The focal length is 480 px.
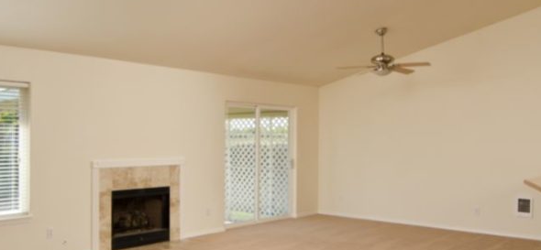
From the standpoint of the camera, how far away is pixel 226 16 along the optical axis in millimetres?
4665

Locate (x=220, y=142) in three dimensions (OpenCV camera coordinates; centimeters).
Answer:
(-69, 24, 653)

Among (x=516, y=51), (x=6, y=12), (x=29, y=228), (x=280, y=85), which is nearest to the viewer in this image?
(x=6, y=12)

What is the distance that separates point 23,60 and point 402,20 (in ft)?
13.4

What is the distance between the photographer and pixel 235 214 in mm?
6925

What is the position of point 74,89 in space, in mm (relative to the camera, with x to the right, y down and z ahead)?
(-2046, -372, 4960)

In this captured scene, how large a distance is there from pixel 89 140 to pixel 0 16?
164 centimetres

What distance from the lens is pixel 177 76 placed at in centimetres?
600

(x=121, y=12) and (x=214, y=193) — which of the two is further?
(x=214, y=193)

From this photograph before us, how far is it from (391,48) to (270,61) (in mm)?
1706

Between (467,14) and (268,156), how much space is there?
3351 mm

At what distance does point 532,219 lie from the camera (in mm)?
6099

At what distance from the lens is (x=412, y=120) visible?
280 inches

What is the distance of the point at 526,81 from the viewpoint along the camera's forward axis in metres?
6.22

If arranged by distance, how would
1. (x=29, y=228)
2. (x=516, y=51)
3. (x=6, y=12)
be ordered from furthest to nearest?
(x=516, y=51) → (x=29, y=228) → (x=6, y=12)

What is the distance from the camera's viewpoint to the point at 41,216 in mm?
4705

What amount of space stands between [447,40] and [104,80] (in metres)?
4.63

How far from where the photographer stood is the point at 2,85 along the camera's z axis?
4501 mm

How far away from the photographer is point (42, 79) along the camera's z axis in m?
4.71

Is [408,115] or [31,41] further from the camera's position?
[408,115]

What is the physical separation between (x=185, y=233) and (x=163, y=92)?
5.88 ft

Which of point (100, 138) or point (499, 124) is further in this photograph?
point (499, 124)

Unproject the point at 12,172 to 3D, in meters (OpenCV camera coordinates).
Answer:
(-2.54, 0.47, 4.64)
